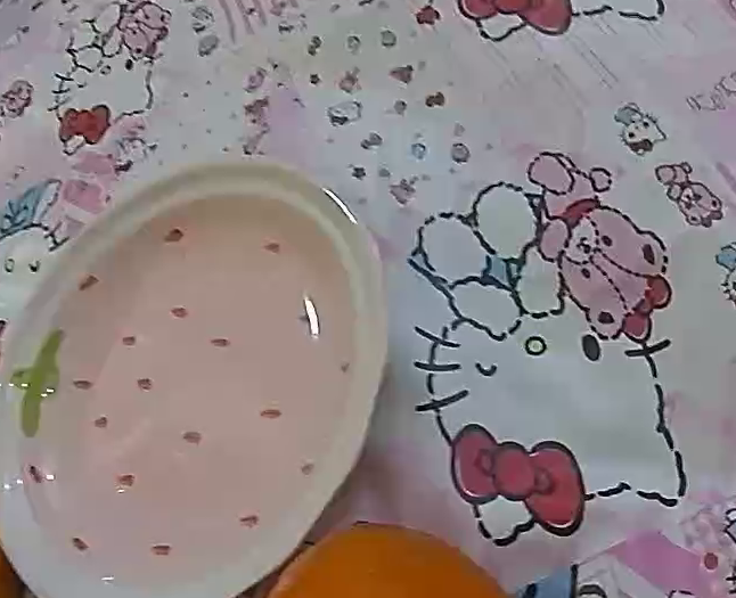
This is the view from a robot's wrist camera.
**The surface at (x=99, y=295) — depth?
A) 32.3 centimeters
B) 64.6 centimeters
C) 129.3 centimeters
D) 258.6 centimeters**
A)

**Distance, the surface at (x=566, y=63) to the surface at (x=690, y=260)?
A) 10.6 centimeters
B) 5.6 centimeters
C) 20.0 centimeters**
A)

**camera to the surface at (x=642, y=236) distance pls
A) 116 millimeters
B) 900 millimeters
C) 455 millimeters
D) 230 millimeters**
D)

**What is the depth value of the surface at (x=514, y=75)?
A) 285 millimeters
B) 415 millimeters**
A)

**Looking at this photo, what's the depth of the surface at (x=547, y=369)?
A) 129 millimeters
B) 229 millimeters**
B)

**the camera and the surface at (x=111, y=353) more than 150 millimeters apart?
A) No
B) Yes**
B)

